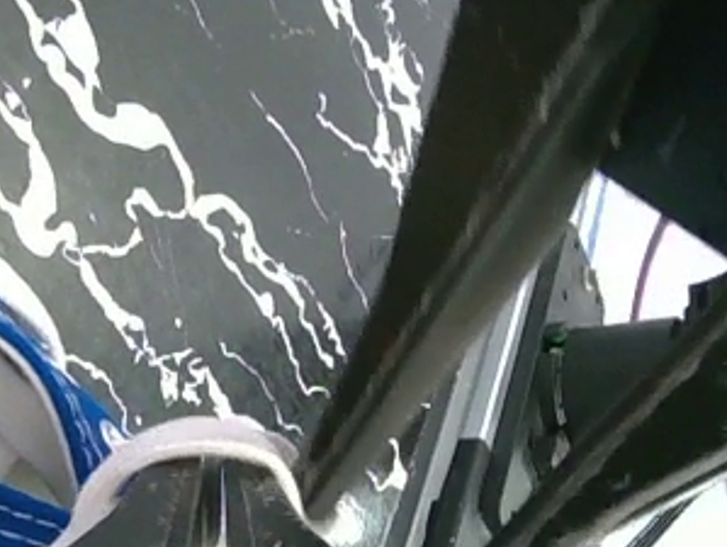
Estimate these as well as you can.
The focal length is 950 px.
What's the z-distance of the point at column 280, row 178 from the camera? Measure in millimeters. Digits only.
313
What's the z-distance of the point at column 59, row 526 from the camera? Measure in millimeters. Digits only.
132
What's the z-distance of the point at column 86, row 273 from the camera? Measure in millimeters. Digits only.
229
